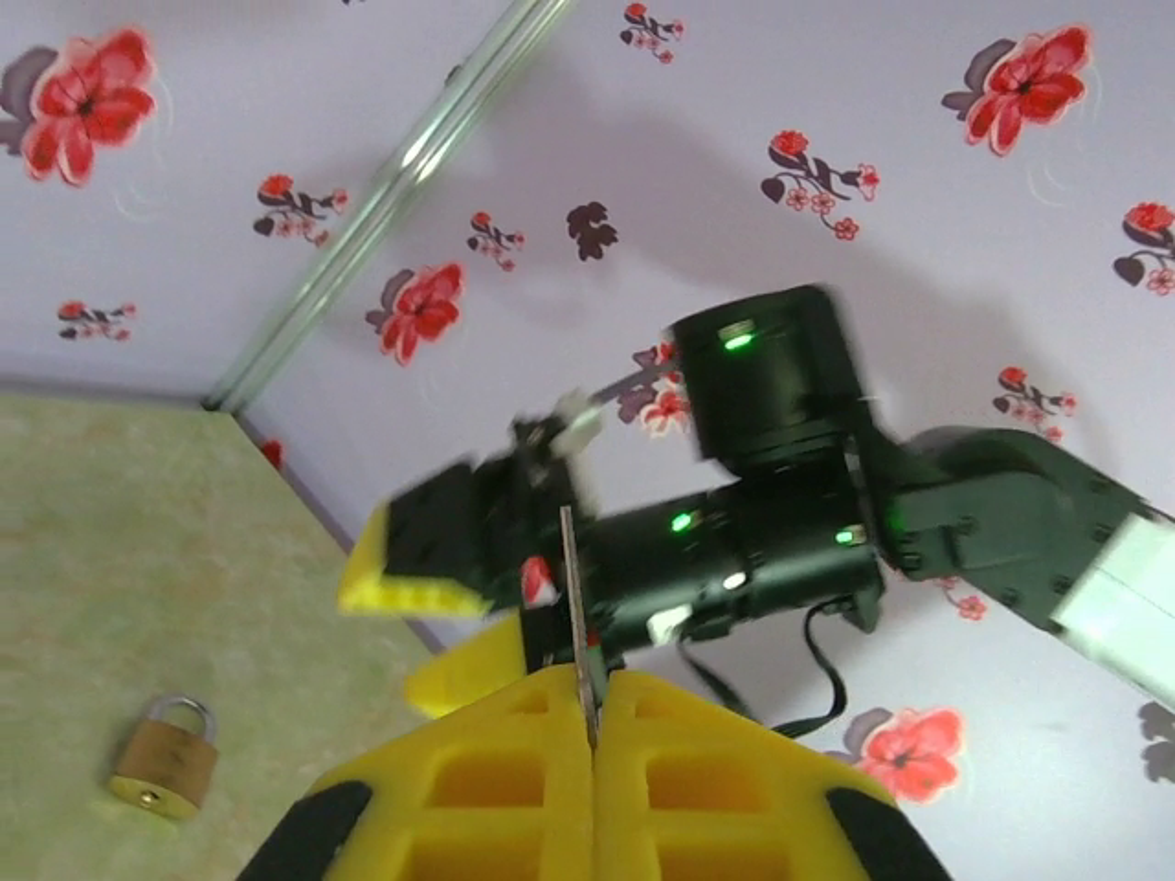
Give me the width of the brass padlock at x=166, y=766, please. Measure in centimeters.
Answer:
4.6 cm.
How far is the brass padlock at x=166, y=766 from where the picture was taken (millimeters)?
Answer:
381 mm.
